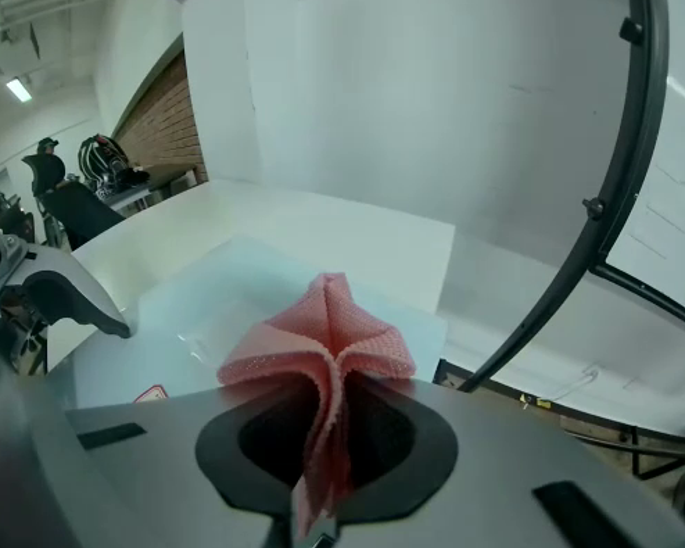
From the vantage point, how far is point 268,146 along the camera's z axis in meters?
0.501

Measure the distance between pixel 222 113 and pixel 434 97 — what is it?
1.967ft

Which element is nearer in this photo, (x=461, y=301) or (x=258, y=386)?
(x=258, y=386)

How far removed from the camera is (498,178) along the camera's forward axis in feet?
1.316

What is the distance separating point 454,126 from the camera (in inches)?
15.25

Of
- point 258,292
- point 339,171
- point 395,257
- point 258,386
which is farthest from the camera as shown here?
point 339,171

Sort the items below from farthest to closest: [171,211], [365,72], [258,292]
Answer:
[171,211], [365,72], [258,292]

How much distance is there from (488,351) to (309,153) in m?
1.000

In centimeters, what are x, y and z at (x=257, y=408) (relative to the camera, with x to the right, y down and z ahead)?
(-3.0, 4.8, 6.5)

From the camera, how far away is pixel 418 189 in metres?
0.527

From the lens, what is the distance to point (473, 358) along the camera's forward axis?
78.7 cm

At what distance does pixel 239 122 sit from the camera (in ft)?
1.548

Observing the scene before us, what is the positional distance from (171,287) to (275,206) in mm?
325

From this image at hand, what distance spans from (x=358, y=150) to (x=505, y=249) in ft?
1.632

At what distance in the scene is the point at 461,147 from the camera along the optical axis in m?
0.408

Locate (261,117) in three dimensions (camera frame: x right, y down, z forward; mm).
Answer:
(-213, -407, 443)

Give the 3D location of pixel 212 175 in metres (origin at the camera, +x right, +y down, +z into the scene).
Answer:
(-0.516, -0.385, 0.700)

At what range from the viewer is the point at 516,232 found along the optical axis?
44.6 cm

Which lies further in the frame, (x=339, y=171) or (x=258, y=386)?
(x=339, y=171)

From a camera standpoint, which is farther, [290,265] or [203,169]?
[203,169]

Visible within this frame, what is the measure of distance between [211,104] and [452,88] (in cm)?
70.1

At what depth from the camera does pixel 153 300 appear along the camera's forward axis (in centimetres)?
15.9

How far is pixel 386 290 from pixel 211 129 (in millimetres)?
780
